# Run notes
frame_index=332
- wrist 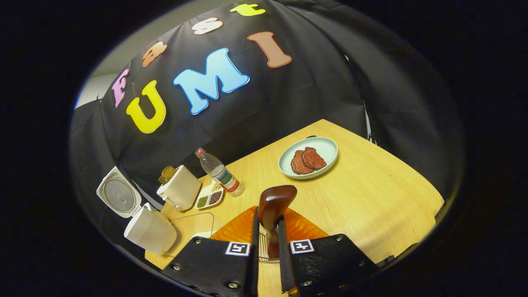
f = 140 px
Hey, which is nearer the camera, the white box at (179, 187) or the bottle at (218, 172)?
the bottle
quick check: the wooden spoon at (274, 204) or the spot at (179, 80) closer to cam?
the wooden spoon at (274, 204)
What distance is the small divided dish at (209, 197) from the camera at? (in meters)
approx. 0.486 m
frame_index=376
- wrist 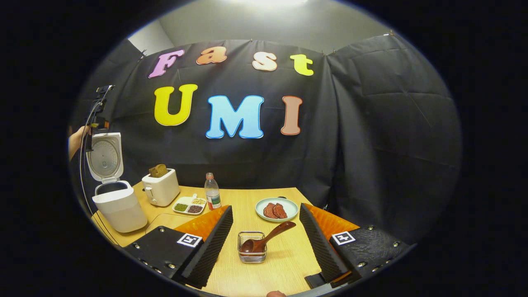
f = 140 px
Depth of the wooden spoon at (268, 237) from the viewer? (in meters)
approx. 0.255 m
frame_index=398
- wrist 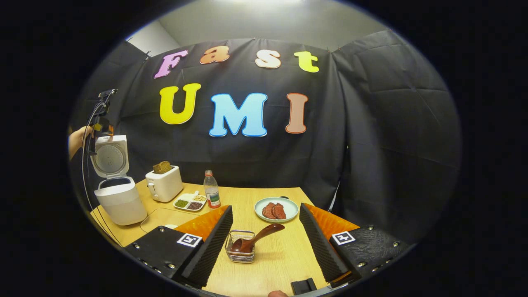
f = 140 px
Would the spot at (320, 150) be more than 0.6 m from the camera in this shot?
yes
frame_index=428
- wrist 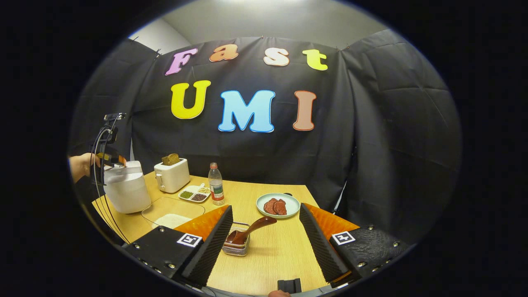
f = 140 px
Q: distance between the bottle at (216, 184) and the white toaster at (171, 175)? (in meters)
approx. 0.278 m
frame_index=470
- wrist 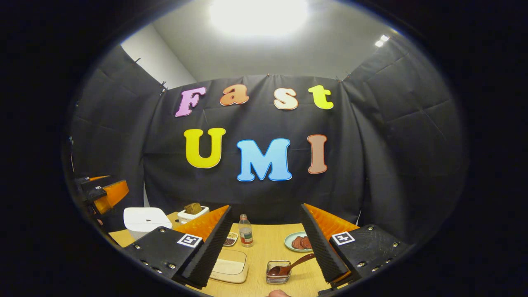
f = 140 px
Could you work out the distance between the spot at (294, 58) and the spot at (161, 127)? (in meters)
approx. 2.052 m
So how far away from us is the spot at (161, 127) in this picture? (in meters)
approx. 0.878 m
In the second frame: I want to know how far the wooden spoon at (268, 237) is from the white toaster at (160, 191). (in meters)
approx. 0.529 m
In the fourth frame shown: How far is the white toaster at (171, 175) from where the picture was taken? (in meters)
approx. 0.546 m
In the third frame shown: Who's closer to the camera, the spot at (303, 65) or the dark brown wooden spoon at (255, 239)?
the dark brown wooden spoon at (255, 239)
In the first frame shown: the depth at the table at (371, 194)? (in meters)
approx. 0.204 m
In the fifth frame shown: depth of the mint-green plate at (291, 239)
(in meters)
approx. 0.534 m
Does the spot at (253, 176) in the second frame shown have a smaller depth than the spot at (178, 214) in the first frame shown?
no
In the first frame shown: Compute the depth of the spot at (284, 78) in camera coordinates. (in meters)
approx. 0.559 m
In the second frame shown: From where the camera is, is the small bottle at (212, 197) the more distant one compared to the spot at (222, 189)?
no
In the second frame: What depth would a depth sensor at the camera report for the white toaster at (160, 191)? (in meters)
approx. 0.445 m
